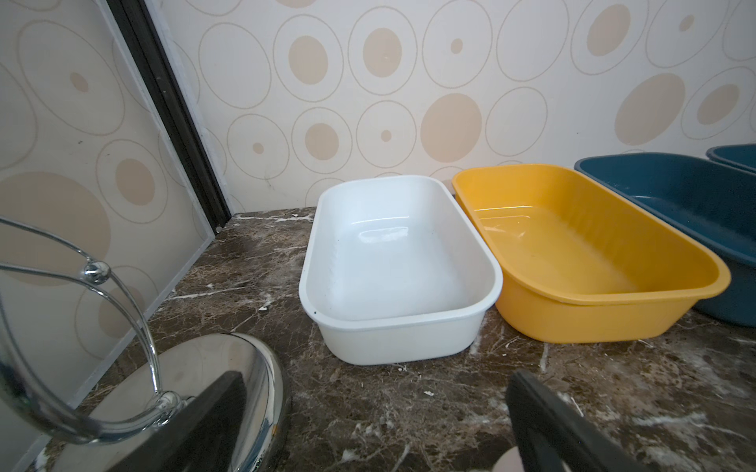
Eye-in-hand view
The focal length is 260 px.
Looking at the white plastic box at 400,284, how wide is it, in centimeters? 16.3 centimeters
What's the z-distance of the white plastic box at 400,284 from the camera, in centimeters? 30.1 centimeters
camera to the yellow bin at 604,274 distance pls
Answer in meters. 0.280 meters
